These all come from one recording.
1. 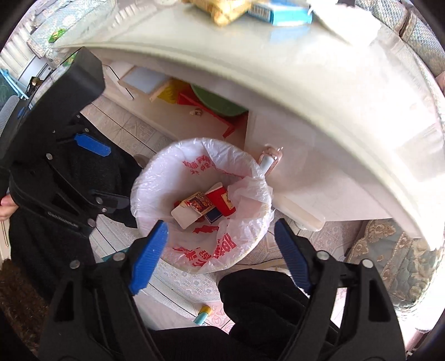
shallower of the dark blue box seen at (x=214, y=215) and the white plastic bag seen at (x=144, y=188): the white plastic bag
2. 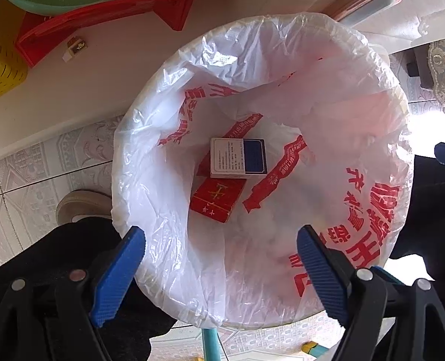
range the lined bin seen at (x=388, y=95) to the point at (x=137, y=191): 8.1 inches
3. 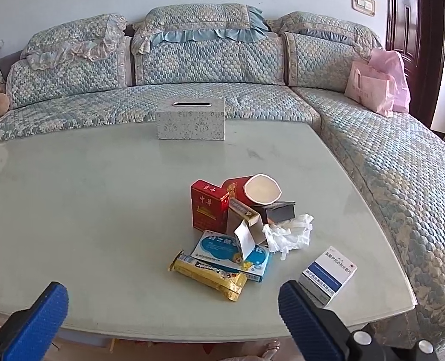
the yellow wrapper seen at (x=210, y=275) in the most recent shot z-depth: 13.6 inches
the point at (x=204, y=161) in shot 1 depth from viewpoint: 16.1 inches
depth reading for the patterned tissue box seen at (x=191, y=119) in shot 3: 27.4 inches
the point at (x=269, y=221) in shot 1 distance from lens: 11.3 inches
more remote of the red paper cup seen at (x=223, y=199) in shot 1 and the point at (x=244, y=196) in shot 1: the red paper cup seen at (x=223, y=199) in shot 1
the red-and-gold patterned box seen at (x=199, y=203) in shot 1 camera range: 17.6 inches
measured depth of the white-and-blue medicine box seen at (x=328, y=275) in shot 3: 14.0 inches
